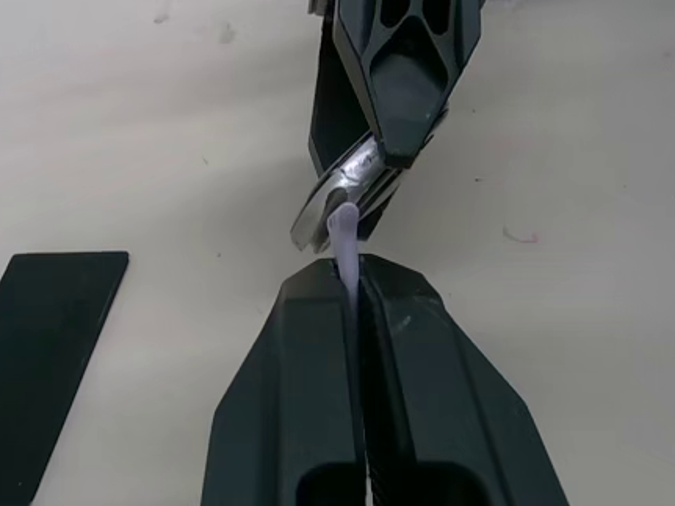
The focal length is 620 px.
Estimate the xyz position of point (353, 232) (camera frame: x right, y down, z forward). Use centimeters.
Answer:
(0.2, -0.3, 10.0)

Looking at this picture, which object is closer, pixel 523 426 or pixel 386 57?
pixel 523 426

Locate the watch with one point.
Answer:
[335, 195]

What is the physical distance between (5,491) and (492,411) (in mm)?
179

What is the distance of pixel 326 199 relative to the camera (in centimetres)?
11.9

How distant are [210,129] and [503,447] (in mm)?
232

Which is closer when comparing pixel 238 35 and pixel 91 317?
pixel 91 317

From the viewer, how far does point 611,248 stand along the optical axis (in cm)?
19.6

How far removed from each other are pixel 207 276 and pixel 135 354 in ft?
0.123

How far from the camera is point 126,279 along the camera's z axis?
23.1 centimetres

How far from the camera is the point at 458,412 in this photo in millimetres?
66

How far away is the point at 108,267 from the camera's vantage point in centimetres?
23.3

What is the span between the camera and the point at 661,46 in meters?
0.243

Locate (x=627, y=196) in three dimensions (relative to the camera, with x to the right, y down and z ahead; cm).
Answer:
(9.5, -1.9, 20.6)

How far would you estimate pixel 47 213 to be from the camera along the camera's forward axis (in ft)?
0.855

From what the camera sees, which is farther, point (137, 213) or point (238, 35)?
point (238, 35)

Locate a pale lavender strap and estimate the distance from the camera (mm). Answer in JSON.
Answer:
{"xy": [345, 254], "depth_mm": 94}

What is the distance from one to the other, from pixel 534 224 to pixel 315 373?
0.514 ft

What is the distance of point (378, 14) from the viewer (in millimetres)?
119
